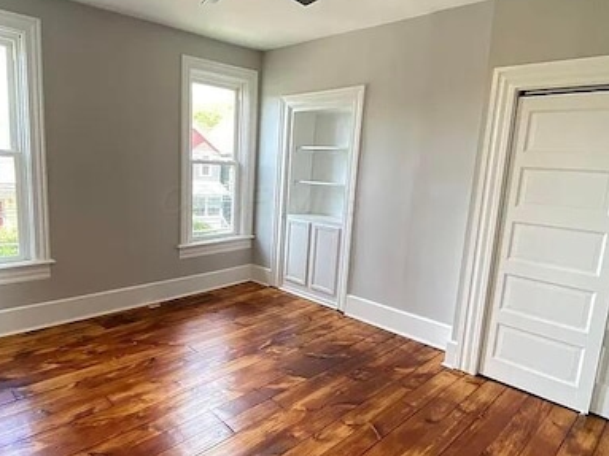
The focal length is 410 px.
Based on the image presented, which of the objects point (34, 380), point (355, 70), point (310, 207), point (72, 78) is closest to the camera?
point (34, 380)

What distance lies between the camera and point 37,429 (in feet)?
6.77

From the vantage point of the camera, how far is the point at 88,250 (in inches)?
134

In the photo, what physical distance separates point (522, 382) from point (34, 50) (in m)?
4.18

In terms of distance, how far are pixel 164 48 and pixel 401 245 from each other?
2.79 metres

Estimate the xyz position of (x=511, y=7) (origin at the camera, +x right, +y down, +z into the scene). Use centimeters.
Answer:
(129, -141, 267)

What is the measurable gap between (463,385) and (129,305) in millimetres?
2828

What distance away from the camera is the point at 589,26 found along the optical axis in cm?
245

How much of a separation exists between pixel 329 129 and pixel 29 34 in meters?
2.89

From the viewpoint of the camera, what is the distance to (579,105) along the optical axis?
2.56m

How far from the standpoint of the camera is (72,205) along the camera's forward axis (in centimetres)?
323

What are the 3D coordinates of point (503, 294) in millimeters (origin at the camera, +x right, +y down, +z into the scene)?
(1313, 436, 2969)

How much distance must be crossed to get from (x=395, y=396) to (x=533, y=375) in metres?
0.93

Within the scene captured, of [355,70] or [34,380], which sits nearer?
[34,380]

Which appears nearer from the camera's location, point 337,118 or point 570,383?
point 570,383

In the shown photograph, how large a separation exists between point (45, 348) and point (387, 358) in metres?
2.53

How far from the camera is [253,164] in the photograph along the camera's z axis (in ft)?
15.2

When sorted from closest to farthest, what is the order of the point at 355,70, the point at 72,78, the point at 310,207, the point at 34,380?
the point at 34,380 < the point at 72,78 < the point at 355,70 < the point at 310,207

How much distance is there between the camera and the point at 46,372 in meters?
2.58

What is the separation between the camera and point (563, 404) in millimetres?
2832

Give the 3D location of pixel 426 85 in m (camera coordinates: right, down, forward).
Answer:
(0.96, -1.16, 3.34)

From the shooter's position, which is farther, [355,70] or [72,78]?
[355,70]

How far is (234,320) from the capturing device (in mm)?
3685
